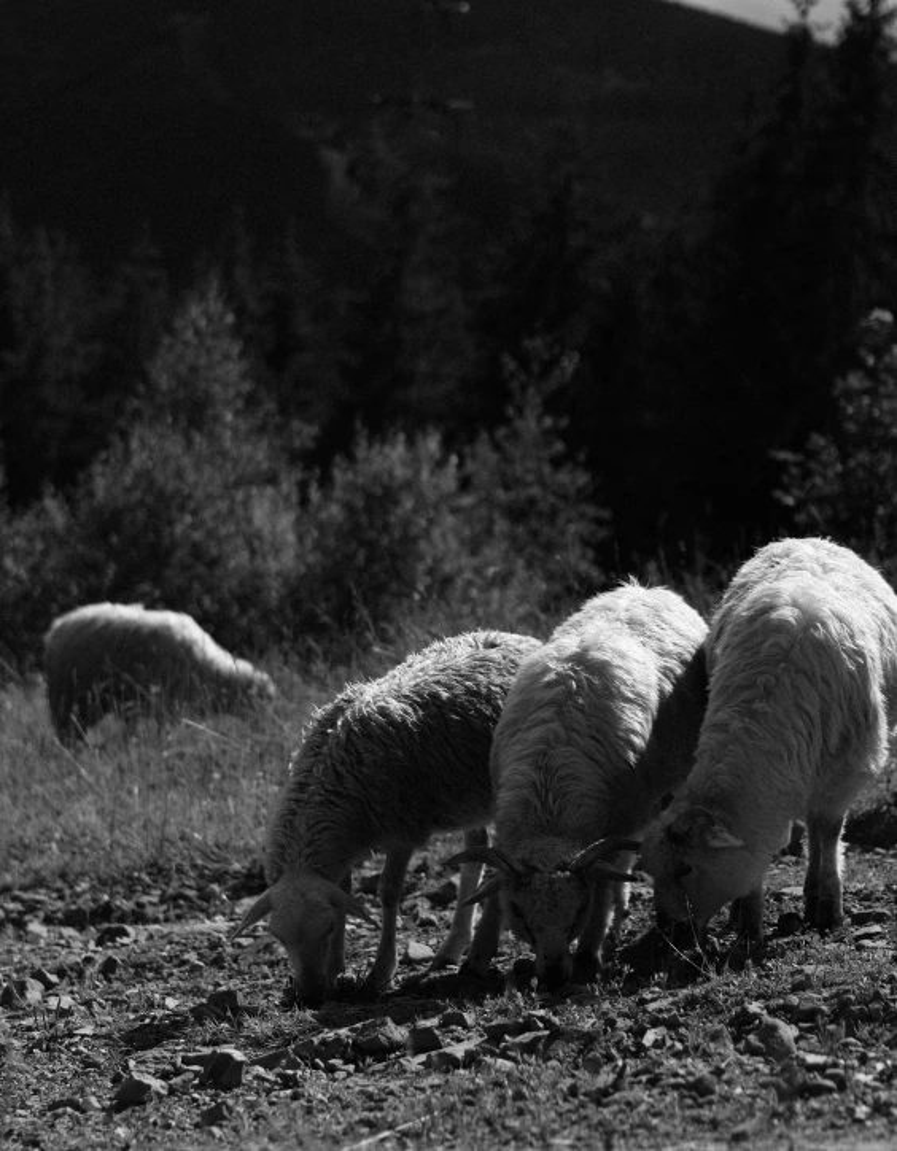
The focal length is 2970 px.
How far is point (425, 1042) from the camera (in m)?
9.055
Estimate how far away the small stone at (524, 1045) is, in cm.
860.9
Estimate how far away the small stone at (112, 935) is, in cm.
1393.7
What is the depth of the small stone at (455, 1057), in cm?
861.7
